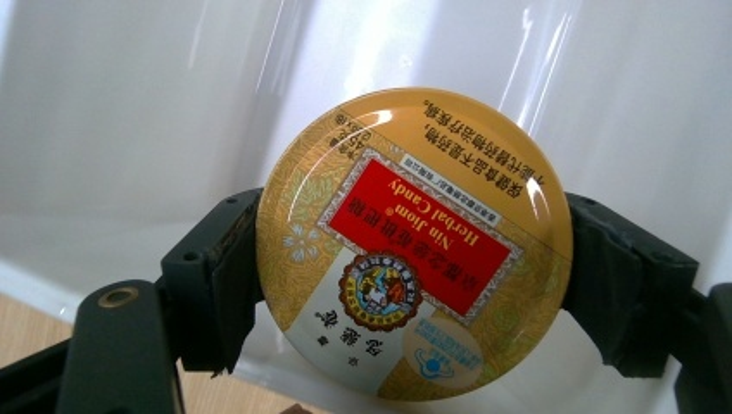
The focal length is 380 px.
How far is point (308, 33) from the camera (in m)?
0.21
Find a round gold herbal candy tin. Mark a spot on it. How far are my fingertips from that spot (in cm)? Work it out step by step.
Where the fingertips would meet: pixel (398, 232), depth ≈ 11.4 cm
Round gold herbal candy tin: pixel (415, 225), depth ≈ 7.6 cm
Ahead = object depth - fingertip depth = 7.6 - 11.4 = -3.8 cm
Right of the fingertips ≈ 0.0 cm
Down from the fingertips ≈ -0.4 cm
Straight-line distance = √(ahead² + right² + down²) = √((-3.8)² + 0.0² + (-0.4)²) = 3.8 cm
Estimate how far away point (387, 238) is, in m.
0.08
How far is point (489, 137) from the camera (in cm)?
7.3
